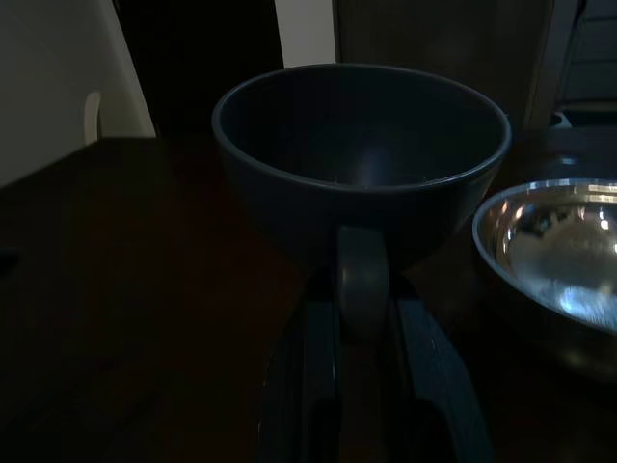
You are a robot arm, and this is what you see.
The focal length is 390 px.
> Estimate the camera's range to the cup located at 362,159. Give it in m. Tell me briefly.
The cup located at 362,159 has a depth from the camera of 0.194 meters.
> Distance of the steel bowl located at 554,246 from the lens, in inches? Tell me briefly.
The distance from the camera to the steel bowl located at 554,246 is 11.1 inches.
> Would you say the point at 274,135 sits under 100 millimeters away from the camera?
no
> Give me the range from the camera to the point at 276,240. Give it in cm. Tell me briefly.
From the lens, the point at 276,240 is about 12.3 centimeters away.
